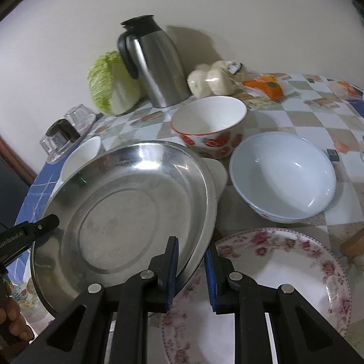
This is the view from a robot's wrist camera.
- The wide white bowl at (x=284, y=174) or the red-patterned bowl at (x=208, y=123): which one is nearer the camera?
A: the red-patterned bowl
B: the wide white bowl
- B: the wide white bowl
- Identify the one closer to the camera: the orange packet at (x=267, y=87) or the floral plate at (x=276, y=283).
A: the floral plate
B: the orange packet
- A: the floral plate
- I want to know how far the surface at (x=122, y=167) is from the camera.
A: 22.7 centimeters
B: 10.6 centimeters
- A: 22.7 centimeters
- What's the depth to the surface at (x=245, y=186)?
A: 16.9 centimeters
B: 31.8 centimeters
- A: 16.9 centimeters
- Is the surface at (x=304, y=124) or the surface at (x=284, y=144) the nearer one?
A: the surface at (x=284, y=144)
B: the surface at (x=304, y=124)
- A: the surface at (x=284, y=144)
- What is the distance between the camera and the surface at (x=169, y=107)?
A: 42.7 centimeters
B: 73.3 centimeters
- A: 42.7 centimeters
